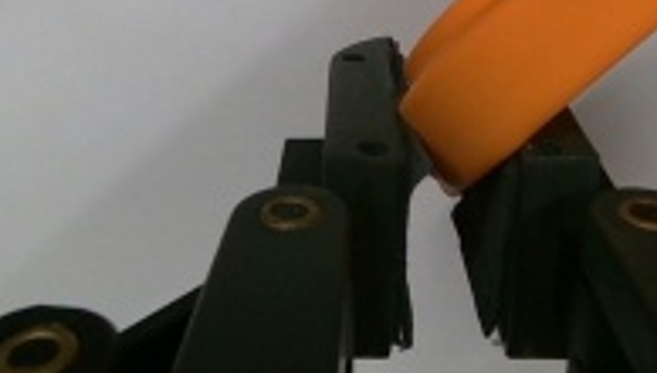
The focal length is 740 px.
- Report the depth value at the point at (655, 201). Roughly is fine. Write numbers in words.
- Eight centimetres.
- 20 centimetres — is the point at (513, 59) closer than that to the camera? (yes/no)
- Yes.
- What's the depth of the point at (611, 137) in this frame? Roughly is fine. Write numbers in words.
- Twenty-four centimetres.
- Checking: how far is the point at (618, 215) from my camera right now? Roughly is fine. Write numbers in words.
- Eight centimetres.
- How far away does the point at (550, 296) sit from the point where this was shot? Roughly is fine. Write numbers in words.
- Nine centimetres.
